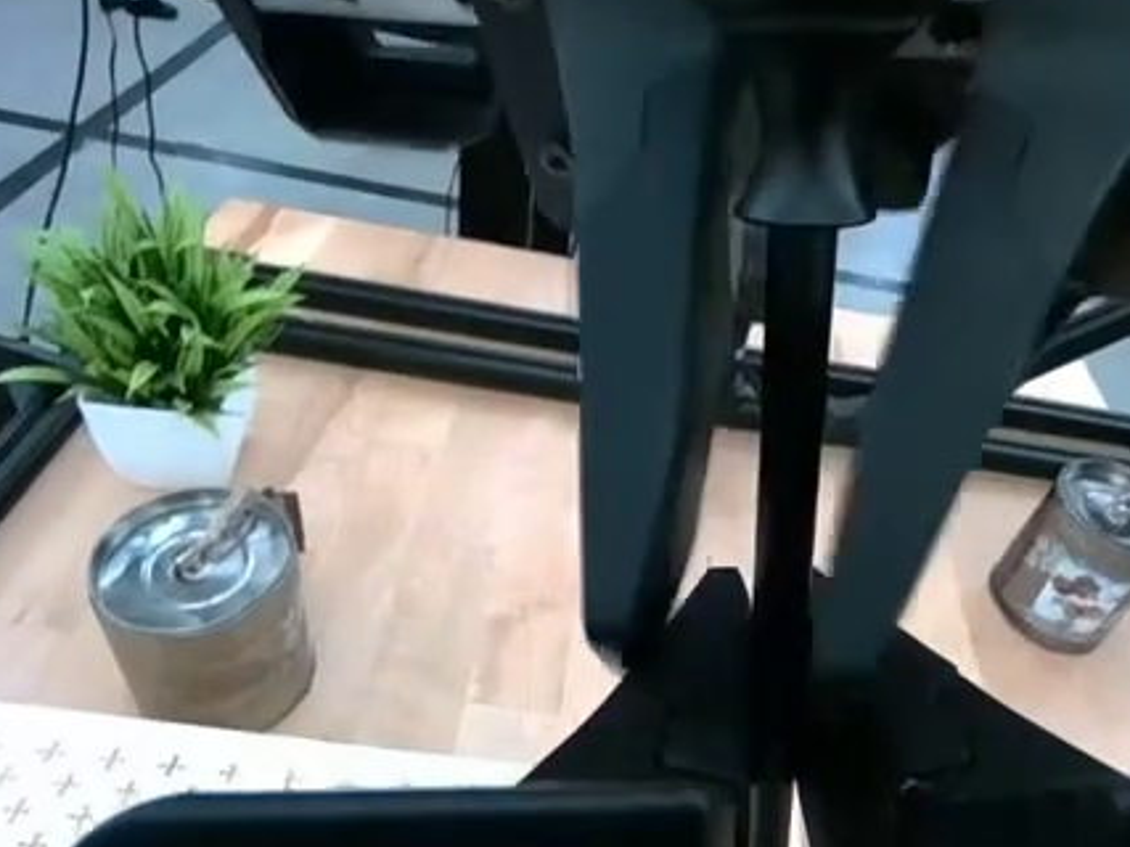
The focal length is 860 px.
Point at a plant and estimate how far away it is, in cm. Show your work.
Location: (162, 324)
Edge pixels: (128, 403), (185, 199)
Span in pixels = √((185 - 128)² + (403 - 199)²) = 212 px
True span ≈ 10.2 cm
Distance = focal length · true span / span in pixels = 860 · 10.2 / 212 = 41.4 cm
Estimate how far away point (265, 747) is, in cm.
24.8
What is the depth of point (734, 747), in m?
0.063
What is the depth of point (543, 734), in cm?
41.4
